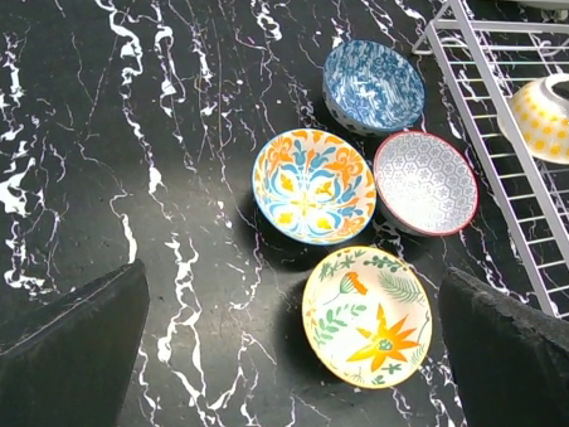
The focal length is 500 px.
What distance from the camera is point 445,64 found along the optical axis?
1.920ft

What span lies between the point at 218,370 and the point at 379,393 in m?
0.152

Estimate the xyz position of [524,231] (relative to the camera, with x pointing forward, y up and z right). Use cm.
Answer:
(57.5, -2.1, 28.4)

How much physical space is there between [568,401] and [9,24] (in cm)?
58.4

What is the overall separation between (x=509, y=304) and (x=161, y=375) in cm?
36.1

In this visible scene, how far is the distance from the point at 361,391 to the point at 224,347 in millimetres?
133

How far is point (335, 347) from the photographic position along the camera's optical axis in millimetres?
450

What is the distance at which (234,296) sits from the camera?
18.00 inches

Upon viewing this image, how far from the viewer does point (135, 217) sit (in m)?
0.462

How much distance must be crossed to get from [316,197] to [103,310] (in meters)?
0.406

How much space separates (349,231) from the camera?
1.505ft

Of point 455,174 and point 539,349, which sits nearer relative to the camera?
point 539,349

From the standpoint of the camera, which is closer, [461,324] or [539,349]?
[539,349]

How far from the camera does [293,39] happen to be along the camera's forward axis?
60.0 centimetres

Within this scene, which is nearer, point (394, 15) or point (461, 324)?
point (461, 324)

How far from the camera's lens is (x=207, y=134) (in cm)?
51.7

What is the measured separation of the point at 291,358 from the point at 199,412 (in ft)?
0.302

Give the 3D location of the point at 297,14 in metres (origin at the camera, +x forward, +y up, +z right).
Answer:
(0.619, 0.251, 0.017)

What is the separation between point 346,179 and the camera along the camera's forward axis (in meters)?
0.502

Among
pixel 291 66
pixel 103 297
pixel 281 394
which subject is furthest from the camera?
pixel 291 66

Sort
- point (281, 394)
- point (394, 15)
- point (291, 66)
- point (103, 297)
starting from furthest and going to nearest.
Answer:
point (394, 15), point (291, 66), point (281, 394), point (103, 297)

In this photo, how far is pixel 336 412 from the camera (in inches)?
17.30

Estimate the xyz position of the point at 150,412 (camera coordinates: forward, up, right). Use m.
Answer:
(0.402, -0.161, -0.109)
